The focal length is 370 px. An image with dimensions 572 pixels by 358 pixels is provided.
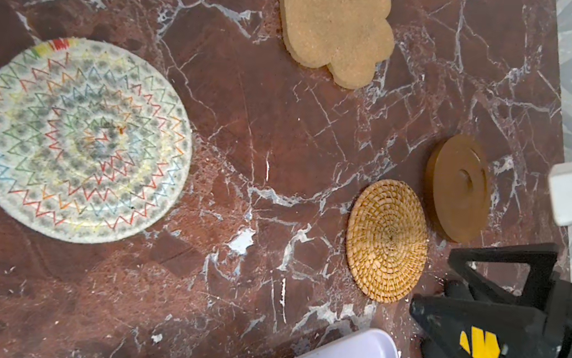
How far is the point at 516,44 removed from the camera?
49.6 cm

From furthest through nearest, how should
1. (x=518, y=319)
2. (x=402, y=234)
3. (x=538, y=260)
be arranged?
(x=402, y=234) → (x=538, y=260) → (x=518, y=319)

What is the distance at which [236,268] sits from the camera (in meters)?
0.262

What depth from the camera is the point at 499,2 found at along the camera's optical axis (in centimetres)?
47.7

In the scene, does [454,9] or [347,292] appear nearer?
[347,292]

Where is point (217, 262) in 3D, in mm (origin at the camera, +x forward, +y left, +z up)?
(255, 46, -54)

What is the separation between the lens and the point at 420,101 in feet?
1.251

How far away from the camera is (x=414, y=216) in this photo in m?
0.358

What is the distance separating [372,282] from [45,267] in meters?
0.241

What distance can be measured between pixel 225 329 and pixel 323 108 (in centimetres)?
17.8

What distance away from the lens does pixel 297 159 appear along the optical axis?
29.5cm

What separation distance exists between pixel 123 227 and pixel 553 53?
2.101ft

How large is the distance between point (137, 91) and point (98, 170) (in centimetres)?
4.9

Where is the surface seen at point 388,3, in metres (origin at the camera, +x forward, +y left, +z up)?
(0.352, -0.097, 0.151)

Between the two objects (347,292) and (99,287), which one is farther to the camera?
(347,292)

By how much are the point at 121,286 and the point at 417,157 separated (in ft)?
0.941

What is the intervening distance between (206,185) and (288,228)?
7.1 centimetres

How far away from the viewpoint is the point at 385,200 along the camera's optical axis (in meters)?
0.338

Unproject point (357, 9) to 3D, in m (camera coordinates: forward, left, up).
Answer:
(0.331, -0.064, 0.137)

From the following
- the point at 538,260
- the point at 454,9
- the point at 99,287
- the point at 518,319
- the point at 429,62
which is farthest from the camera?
the point at 454,9

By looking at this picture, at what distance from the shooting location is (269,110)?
0.284 m

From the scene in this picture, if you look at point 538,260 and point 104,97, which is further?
point 538,260

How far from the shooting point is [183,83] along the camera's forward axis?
25.1 centimetres
